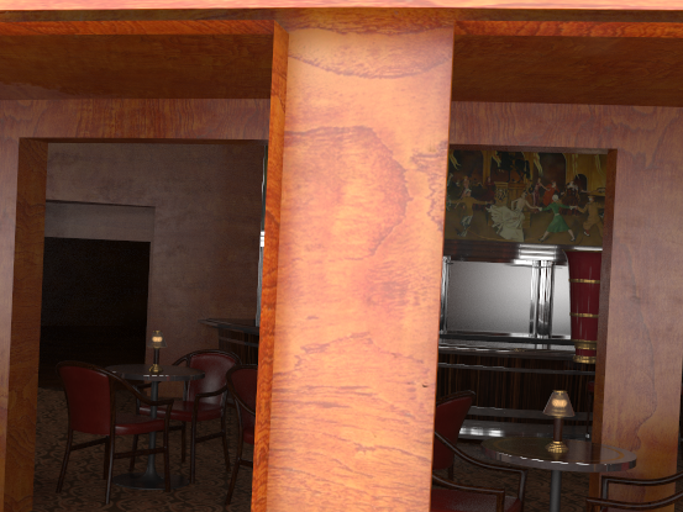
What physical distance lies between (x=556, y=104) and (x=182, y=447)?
12.5 ft

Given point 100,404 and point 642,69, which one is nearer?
point 642,69

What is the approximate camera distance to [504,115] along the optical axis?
5174 mm

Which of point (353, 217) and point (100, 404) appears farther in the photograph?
point (100, 404)

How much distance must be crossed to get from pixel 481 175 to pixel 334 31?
39.5 feet

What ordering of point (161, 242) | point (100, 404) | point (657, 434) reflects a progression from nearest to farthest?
point (657, 434) → point (100, 404) → point (161, 242)

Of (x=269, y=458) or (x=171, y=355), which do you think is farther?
(x=171, y=355)

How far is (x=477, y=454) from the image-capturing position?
11.0 meters

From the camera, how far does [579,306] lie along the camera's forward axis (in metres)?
7.39

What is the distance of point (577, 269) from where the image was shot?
7.39 meters

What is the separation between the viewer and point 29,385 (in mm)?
5913

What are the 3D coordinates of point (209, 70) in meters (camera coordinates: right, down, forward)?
(-0.56, -0.78, 4.60)

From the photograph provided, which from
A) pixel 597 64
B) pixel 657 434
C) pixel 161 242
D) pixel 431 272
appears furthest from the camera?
pixel 161 242

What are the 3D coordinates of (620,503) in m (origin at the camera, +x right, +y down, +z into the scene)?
(1.10, 0.98, 4.38)

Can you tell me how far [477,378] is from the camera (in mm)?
11785

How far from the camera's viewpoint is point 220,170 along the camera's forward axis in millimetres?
14090

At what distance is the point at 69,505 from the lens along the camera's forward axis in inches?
243

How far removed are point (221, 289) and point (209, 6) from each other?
38.1 feet

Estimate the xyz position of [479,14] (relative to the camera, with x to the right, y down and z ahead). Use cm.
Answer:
(34, -60, 274)

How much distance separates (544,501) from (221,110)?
3394mm

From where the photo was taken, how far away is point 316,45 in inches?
110

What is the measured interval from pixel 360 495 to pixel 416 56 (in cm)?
111

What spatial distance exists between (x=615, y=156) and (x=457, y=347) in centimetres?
654
